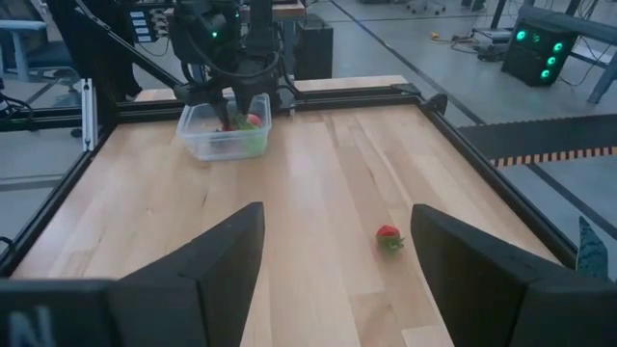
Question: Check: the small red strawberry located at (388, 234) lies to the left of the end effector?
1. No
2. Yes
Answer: 1

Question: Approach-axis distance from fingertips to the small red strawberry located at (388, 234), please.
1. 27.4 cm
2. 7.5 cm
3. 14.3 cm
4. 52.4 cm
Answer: 1

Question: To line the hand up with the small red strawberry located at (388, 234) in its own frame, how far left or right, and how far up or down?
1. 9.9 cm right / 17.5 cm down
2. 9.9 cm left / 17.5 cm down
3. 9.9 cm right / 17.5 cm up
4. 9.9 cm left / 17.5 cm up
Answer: 1

